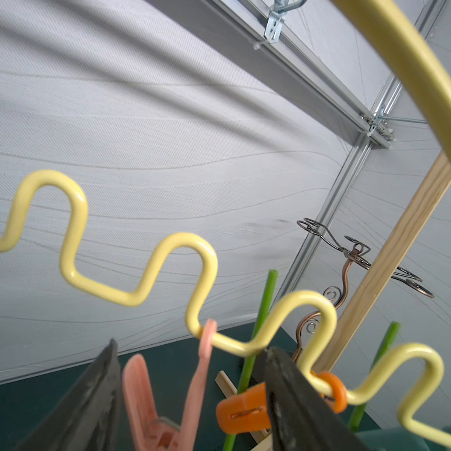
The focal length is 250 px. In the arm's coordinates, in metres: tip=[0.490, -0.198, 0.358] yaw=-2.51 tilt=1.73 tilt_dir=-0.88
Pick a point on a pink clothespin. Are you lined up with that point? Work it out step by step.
Pink clothespin: pixel (156, 426)
Where the gripper would land if lowered vertically: (194, 361)
Gap right in the image ≈ -0.006 m
Gap up in the image ≈ -0.009 m
Image right, in the arm's axes = (cos(yaw), sin(yaw)) = (cos(-2.51), sin(-2.51)) = (-0.807, -0.590)
Image up, in the arm's axes = (-sin(yaw), cos(yaw)) = (0.590, -0.807)
Move = gap right · image right + gap up · image up = -0.006 · (-0.807, -0.590) + (-0.009) · (0.590, -0.807) = (0.000, 0.011) m
New position = tip + move = (0.490, -0.198) + (0.000, 0.011) = (0.490, -0.187) m
Distance to move = √(0.000² + 0.011²) = 0.011 m
Lined up (within 0.02 m)? 0.011 < 0.02, so yes
